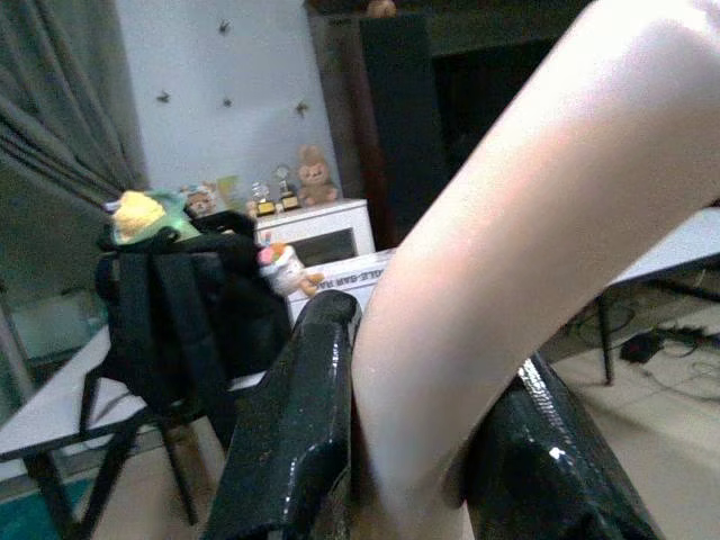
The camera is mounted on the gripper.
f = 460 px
Prompt: Is pixel (246, 269) more remote from the camera than pixel (479, 392)?
Response: Yes

Prompt: Is the gap between the camera and pixel (366, 470) smaller than 5.6 in?
Response: Yes

Prompt: I'm wondering how far pixel (440, 423) is from pixel (246, 269). No need to be exact.
Response: About 31 in

Prompt: Let me know whether pixel (703, 56) is farther from the camera than 2 in.
Response: Yes

